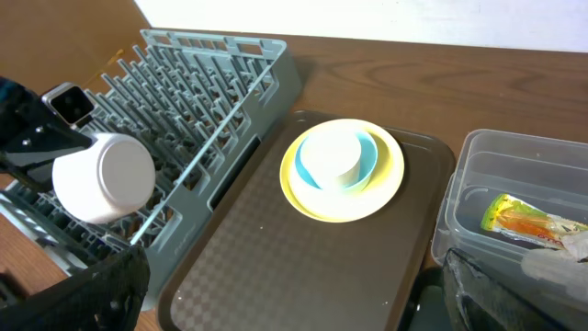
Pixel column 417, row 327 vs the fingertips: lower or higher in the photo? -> Lower
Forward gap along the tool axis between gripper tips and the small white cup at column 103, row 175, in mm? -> About 216 mm
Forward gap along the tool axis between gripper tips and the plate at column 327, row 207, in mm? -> About 291 mm
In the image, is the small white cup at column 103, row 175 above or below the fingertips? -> Above
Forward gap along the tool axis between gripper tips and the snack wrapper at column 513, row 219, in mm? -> About 209 mm
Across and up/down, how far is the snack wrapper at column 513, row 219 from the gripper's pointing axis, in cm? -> 25.0 cm right; 12.5 cm down
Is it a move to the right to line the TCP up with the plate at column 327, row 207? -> Yes
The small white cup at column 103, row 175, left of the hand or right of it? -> Left
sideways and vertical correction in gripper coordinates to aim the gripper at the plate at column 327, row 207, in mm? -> 50 mm right; 162 mm down
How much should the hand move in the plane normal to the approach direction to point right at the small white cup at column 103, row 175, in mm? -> 207 mm left; 74 mm down
